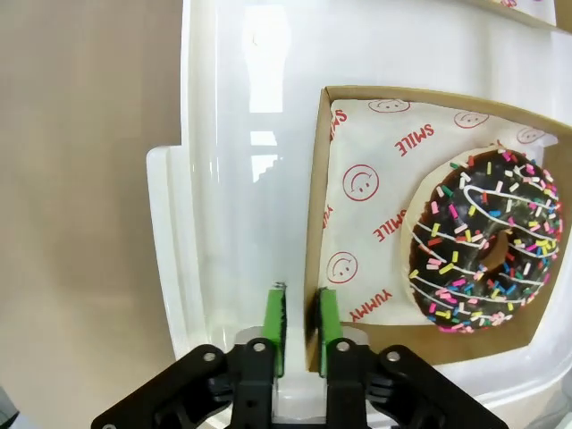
| distance camera to the brown cardboard box at pixel (x=317, y=179) | 14.7 centimetres. |
| depth to the spot at (x=111, y=154) | 15.4 centimetres. |
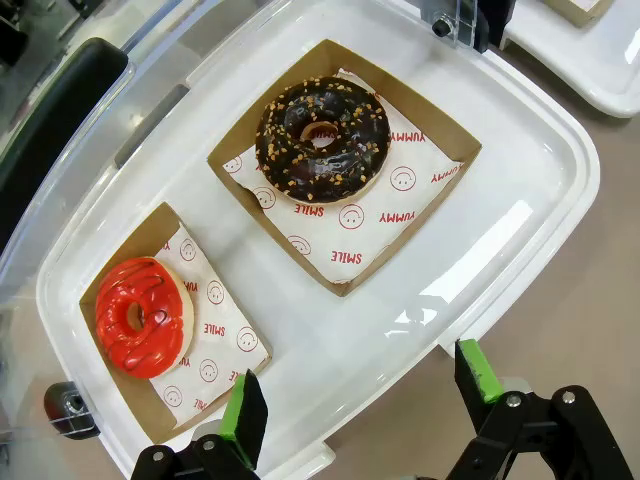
| distance camera to the white tray at pixel (x=520, y=191) | 22.0 centimetres. |
| depth to the spot at (x=323, y=105) | 22.9 centimetres. |
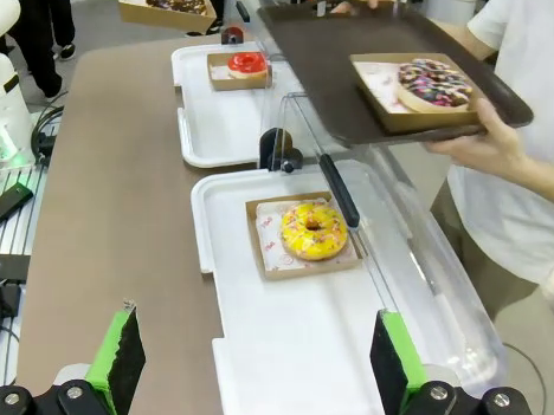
| distance camera to the spot at (x=53, y=407) | 9.4 centimetres. |
| depth to the spot at (x=232, y=347) | 48.7 centimetres. |
